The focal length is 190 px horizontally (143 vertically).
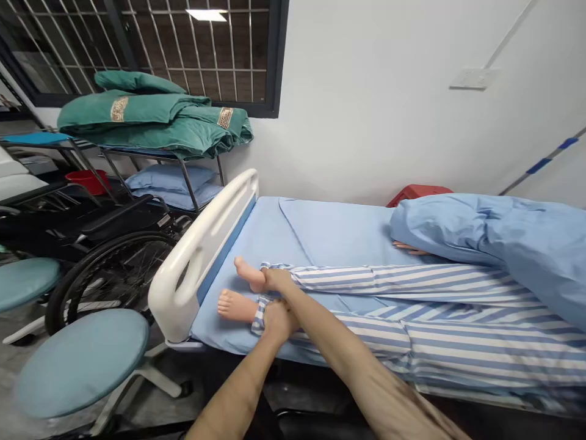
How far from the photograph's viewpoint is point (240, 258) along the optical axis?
0.490 metres

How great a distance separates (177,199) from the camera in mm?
1218

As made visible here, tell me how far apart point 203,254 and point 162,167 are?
111.4 cm

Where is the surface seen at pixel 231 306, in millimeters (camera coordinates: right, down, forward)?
(-142, 259, 414)

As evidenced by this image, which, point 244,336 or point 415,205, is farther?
point 415,205

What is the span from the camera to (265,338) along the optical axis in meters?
0.382

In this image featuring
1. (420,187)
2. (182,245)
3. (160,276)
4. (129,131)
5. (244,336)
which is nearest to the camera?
(160,276)

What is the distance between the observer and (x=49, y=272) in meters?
0.634

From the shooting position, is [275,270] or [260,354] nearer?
[260,354]

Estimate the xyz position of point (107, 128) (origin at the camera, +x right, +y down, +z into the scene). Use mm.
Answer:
(-968, -630, 877)

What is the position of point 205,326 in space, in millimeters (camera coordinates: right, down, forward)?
(-228, 364, 466)

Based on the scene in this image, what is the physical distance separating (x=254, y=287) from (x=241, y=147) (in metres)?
1.244

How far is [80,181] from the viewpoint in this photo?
118.7cm

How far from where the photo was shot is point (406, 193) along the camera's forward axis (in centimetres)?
150.2

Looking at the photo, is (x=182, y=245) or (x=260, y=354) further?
(x=182, y=245)

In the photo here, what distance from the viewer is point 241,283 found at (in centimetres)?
61.1

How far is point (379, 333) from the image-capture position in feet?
1.541

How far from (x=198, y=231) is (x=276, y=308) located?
0.314m

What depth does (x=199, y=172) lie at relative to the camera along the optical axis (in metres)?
1.299

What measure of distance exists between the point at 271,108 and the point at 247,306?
53.90 inches

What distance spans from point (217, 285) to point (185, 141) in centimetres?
77.3

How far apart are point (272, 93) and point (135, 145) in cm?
86.4

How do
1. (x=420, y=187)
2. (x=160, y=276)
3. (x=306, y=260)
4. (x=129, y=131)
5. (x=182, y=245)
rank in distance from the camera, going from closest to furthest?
(x=160, y=276) → (x=182, y=245) → (x=306, y=260) → (x=129, y=131) → (x=420, y=187)
